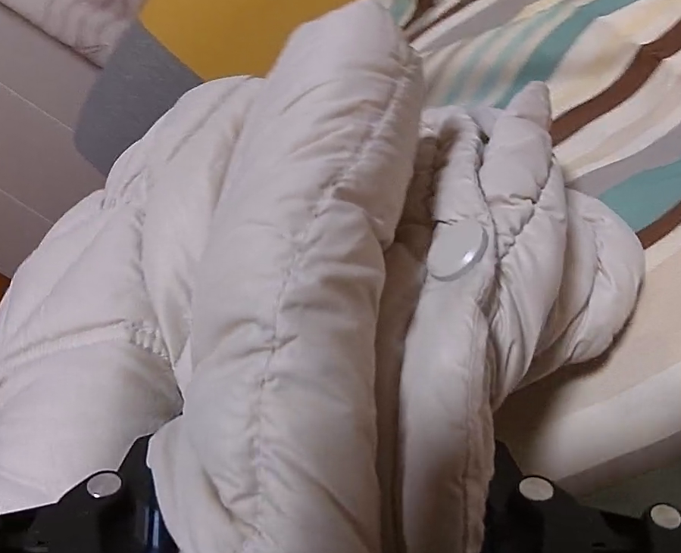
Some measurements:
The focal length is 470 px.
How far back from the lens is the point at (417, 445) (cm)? 8.0
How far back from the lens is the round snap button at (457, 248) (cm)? 9.9
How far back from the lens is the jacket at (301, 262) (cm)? 8.5
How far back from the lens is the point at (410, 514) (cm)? 7.7
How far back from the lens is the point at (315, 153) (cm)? 9.6
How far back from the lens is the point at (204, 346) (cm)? 8.7
